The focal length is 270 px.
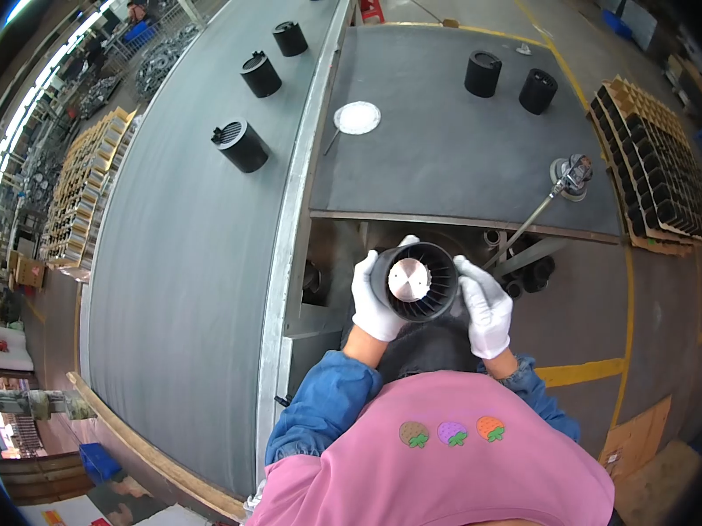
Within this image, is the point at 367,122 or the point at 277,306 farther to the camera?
the point at 367,122

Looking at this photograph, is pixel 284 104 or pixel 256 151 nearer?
pixel 256 151

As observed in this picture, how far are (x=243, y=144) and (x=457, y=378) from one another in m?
0.561

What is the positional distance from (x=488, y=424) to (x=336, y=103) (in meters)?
0.736

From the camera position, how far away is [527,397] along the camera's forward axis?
0.897 feet

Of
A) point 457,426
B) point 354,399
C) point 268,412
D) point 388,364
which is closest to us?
point 457,426

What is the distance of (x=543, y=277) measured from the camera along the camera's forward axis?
0.890 meters

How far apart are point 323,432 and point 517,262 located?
0.868 metres

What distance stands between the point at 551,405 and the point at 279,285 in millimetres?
521

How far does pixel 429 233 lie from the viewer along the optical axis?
4.220 feet

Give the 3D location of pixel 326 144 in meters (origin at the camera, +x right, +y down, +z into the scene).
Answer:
(-0.057, -0.283, 0.601)

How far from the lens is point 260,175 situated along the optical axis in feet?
1.886

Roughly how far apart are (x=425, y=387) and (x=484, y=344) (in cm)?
8.7

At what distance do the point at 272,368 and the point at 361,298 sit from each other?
9.20 inches

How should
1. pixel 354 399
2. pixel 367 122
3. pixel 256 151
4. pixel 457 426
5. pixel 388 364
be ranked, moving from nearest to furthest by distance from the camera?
pixel 457 426, pixel 354 399, pixel 388 364, pixel 256 151, pixel 367 122

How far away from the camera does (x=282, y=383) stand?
46.2cm

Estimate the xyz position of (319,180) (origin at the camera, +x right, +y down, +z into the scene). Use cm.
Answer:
(-6.9, -18.4, 58.2)

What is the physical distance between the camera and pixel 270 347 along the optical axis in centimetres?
47.8

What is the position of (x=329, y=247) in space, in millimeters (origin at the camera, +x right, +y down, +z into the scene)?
(-103, -73, 1279)

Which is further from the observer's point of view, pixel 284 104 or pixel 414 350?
pixel 284 104

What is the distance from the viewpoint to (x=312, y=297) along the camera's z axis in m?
1.145

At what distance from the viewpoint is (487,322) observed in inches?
11.08

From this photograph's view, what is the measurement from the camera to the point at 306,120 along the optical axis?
57.5cm
